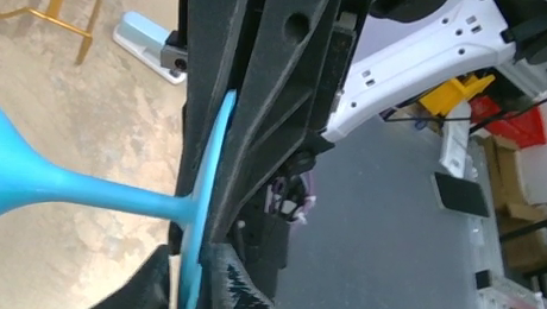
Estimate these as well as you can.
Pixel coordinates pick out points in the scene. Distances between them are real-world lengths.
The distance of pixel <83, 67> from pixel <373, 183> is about 46.4cm.
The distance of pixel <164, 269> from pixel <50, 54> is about 51.2cm.
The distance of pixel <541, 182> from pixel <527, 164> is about 14.8cm.
